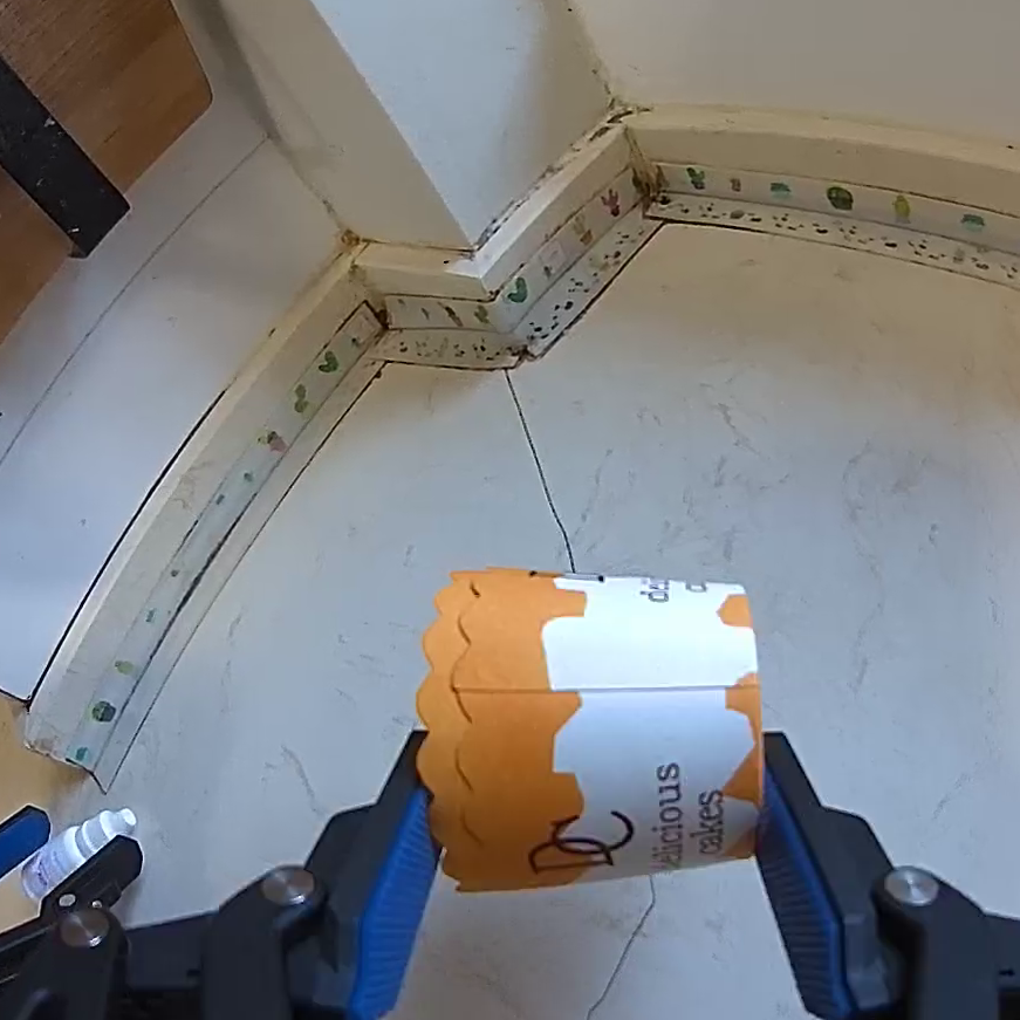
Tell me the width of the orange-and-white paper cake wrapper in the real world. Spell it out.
Five centimetres
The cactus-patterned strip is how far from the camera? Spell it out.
Twenty-two centimetres
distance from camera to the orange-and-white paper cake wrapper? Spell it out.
Ten centimetres
